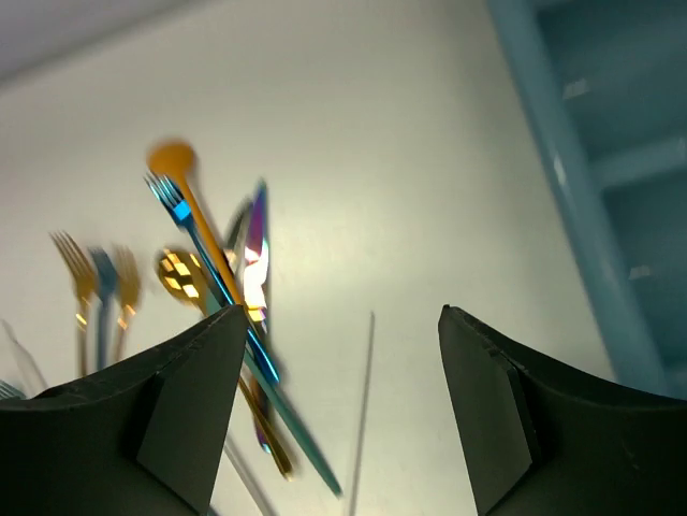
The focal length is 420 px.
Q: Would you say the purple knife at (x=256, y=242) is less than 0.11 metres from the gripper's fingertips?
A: no
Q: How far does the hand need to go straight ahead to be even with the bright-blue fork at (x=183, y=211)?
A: 181 millimetres
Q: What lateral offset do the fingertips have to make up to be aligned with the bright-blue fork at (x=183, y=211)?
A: 135 millimetres left
